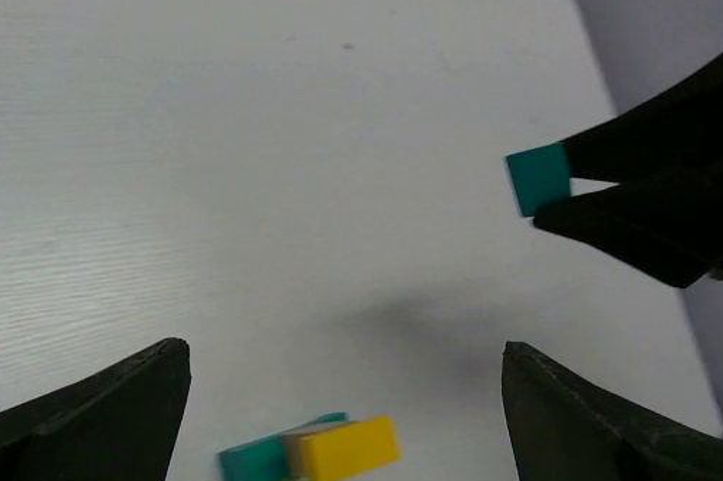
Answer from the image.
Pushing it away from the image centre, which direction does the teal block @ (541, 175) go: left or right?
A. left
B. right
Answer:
B.
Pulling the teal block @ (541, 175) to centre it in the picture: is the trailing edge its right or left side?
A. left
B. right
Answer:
B.
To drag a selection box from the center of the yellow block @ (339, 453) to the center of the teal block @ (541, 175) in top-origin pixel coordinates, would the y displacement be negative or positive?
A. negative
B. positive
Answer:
A.
